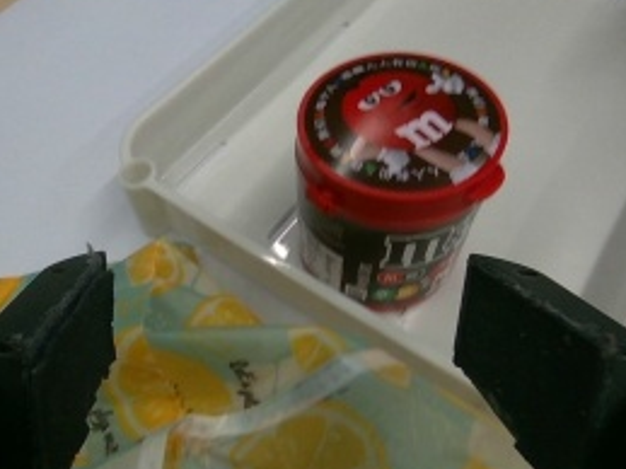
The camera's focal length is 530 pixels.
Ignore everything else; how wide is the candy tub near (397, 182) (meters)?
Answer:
0.058
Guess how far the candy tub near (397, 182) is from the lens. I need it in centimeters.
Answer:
15.0
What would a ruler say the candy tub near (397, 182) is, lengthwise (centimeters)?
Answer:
9.4
